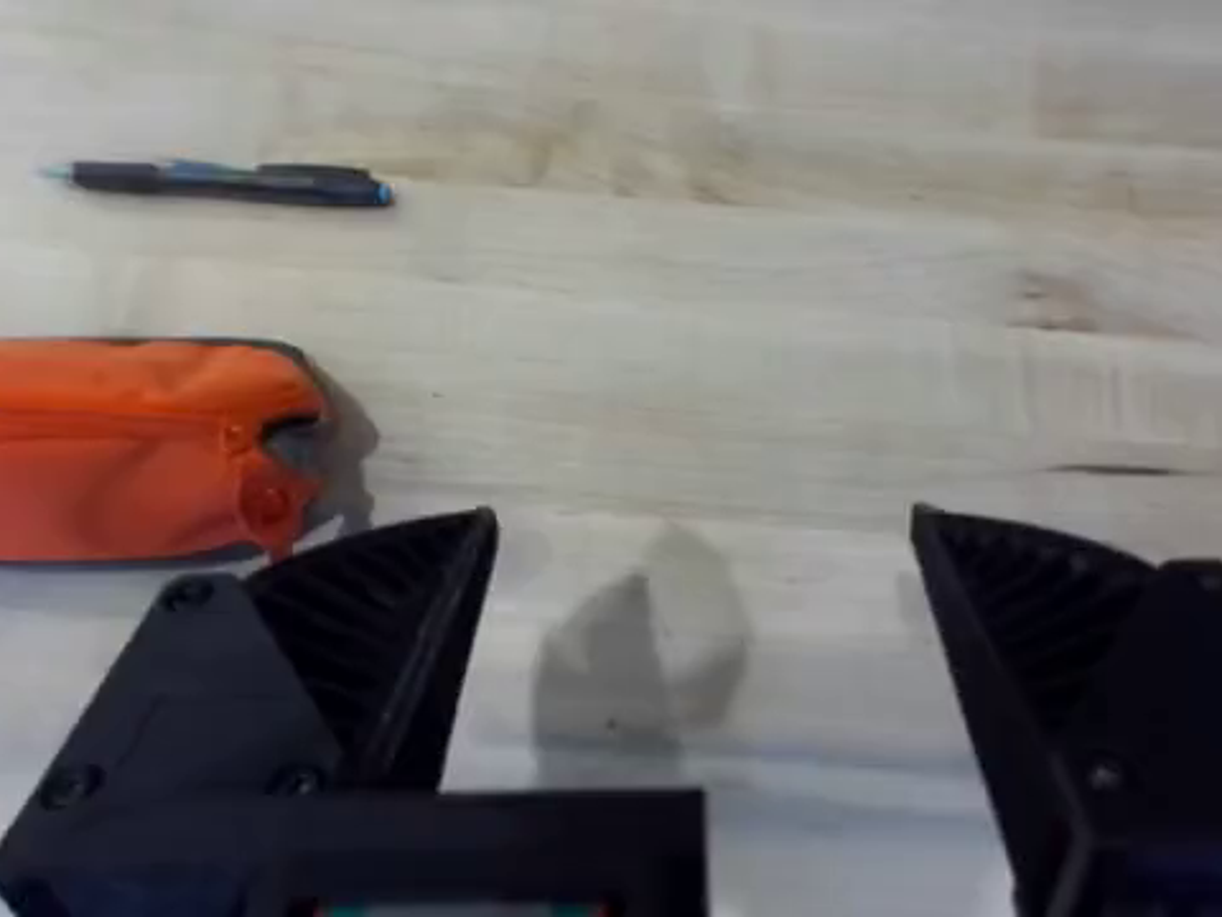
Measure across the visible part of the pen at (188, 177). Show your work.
Physical size ≈ 14.8 cm
Endpoints: (47, 170), (390, 189)
Size in the image = √((390 − 47)² + (189 − 170)²) = 344 px
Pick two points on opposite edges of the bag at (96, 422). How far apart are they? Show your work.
Physical size ≈ 7.4 cm
Endpoints: (96, 342), (96, 559)
Size in the image = 559 − 342 = 217 px
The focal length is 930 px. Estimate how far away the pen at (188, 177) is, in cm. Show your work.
Depth = focal length × physical size ÷ size in the image = 930 × 14.8 ÷ 344 = 40.0 cm
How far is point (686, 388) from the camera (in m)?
0.38
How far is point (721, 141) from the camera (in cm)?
40.7
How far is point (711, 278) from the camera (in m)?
0.39
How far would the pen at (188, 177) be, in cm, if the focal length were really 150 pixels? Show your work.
Depth = focal length × physical size ÷ size in the image = 150 × 14.8 ÷ 344 = 6.5 cm
